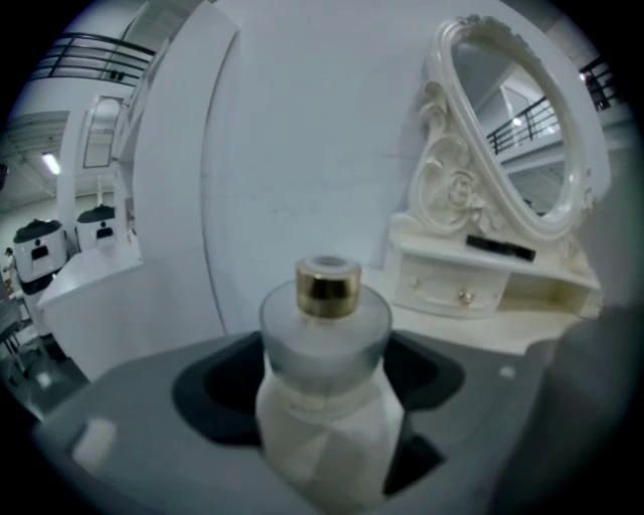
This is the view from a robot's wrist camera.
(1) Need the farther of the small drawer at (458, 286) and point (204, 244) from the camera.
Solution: point (204, 244)
